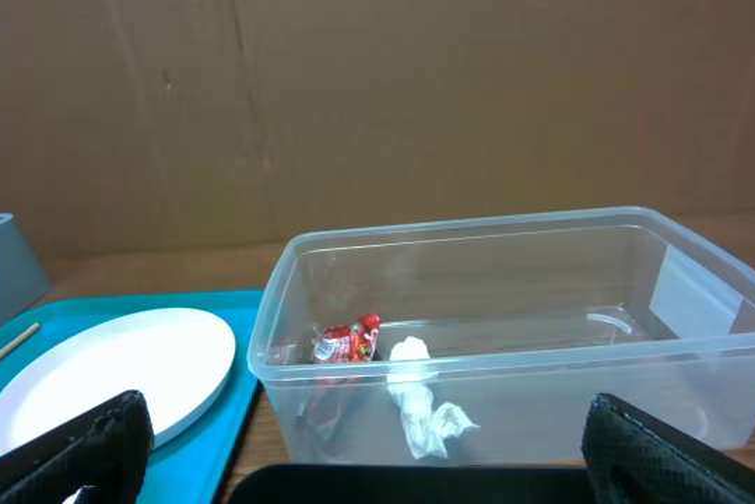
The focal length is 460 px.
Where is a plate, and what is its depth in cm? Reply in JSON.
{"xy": [160, 352], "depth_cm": 42.4}
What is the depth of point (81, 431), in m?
0.074
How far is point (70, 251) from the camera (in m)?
0.669
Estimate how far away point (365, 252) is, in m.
0.411
